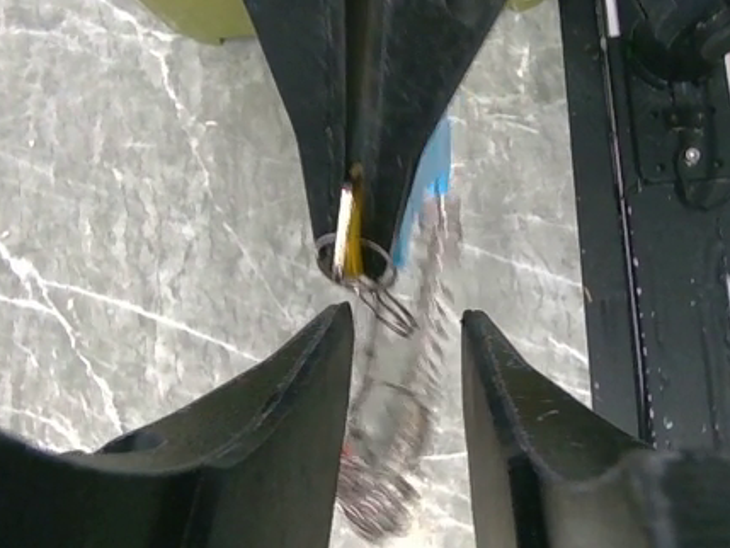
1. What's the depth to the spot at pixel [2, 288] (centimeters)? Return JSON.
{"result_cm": 55.1}
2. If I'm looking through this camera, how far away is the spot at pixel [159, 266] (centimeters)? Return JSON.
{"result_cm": 52.7}
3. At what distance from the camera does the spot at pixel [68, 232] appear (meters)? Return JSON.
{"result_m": 0.548}
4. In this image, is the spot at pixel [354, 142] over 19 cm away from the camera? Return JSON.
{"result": false}
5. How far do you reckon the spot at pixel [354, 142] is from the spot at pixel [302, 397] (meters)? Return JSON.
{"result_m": 0.048}
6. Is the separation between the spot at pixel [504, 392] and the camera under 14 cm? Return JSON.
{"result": true}
